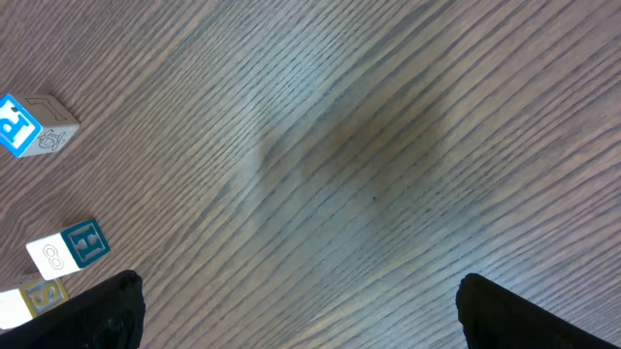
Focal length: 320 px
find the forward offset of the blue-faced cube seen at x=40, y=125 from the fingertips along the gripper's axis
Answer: 12.5 centimeters
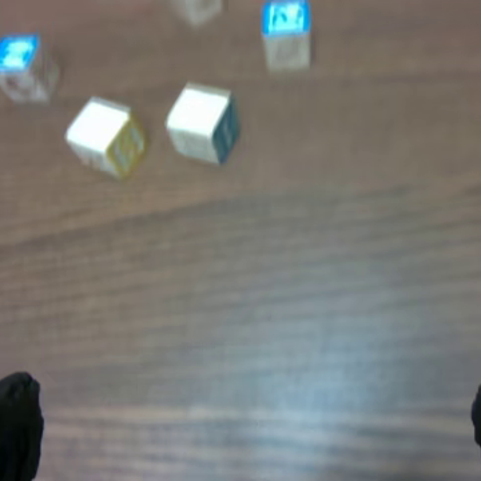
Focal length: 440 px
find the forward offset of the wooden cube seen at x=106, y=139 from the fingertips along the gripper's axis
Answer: 18.5 centimeters
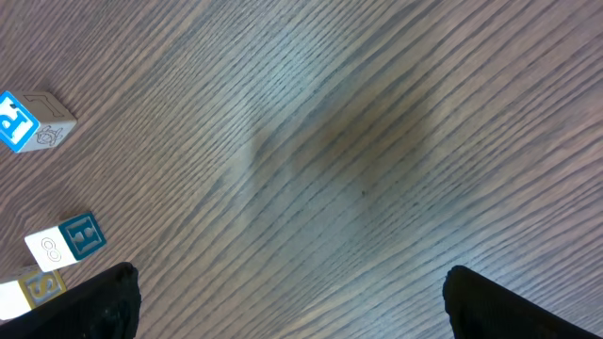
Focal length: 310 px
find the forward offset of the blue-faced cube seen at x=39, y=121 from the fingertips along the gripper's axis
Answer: 12.5 centimeters
